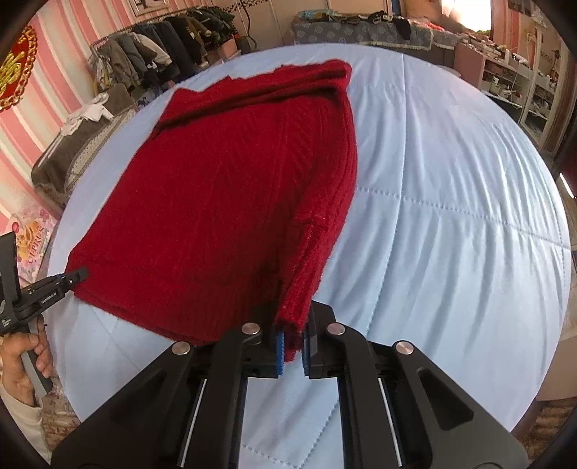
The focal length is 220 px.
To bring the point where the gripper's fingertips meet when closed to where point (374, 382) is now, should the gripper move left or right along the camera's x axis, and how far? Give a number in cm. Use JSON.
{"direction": "right", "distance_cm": 2.3}

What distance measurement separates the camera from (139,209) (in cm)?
26.1

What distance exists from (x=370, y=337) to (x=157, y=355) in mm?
190

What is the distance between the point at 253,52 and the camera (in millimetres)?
2832

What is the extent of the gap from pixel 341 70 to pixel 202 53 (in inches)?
95.41

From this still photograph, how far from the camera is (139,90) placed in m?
1.541

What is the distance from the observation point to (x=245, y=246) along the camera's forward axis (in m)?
0.188

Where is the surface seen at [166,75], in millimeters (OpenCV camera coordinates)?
(-1165, -1476, 1501)

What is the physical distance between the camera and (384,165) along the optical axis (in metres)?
0.213

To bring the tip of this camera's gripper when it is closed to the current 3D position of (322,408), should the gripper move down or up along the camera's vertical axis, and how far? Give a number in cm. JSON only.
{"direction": "down", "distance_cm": 8.7}

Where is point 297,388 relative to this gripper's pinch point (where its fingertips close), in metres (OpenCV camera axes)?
(0.005, 0.076, 0.001)

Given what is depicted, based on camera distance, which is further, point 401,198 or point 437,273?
point 401,198

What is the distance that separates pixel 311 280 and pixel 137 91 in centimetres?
254.5

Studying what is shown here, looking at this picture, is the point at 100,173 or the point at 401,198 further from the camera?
the point at 100,173

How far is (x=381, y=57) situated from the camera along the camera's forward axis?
1.404ft

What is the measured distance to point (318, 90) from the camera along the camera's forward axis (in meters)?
0.295

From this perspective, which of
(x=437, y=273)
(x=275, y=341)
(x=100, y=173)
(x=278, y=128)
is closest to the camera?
(x=275, y=341)

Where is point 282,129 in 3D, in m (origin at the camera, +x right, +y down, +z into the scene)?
(-0.007, -0.130, 0.267)

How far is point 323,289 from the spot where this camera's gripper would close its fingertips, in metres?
0.045

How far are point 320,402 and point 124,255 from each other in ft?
0.859

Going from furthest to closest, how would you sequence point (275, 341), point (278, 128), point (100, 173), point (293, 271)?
point (100, 173) → point (278, 128) → point (293, 271) → point (275, 341)

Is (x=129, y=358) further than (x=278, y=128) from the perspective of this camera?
No

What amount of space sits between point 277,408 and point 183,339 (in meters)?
0.095

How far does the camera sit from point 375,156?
0.222 meters

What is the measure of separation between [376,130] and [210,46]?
293.2cm

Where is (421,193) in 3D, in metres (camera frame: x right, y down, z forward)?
(0.128, -0.036, 0.185)

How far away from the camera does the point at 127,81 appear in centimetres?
100.6
